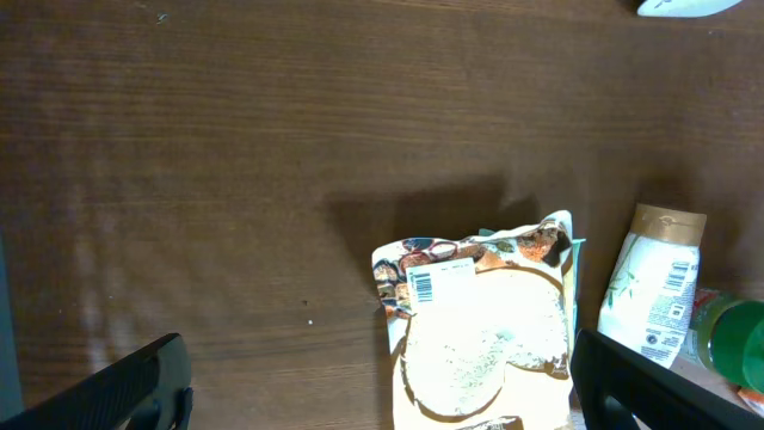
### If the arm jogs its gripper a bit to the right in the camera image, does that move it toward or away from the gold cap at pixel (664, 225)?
Toward.

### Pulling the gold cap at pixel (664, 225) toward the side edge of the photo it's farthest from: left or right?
Left.

